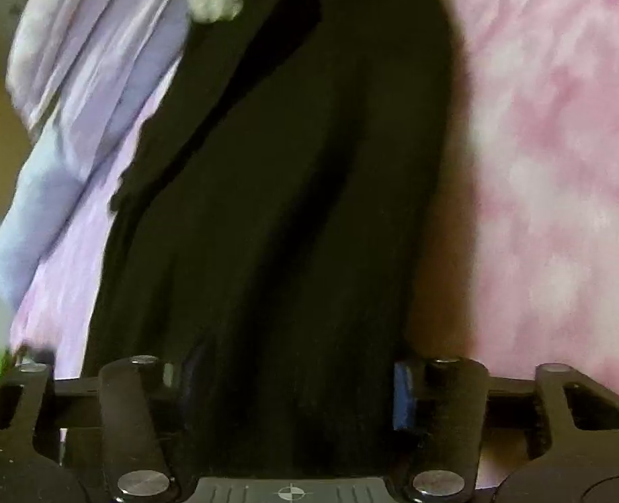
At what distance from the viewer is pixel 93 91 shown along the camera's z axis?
0.730m

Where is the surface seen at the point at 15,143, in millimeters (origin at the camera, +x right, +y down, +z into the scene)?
(-1388, -491, 2028)

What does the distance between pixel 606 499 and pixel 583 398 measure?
3.0cm

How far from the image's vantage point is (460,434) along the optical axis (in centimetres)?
7.1

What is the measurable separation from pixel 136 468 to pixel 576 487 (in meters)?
0.059

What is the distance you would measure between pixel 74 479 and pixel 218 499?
19 millimetres

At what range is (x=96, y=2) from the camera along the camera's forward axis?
63.2 cm

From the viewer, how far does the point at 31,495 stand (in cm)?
5.0

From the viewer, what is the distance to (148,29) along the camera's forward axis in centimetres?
65.7

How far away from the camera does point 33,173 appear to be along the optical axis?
0.918m

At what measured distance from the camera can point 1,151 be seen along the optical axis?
1960mm

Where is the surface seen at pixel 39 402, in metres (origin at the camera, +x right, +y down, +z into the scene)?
(-0.045, 0.027, 0.074)

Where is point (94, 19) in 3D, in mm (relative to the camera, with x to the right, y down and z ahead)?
(-328, -352, 654)

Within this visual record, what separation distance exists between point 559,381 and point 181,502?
6.8cm

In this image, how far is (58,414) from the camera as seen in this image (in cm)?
8.1

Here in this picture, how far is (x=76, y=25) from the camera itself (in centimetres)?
66.3

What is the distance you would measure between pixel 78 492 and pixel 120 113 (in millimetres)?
803
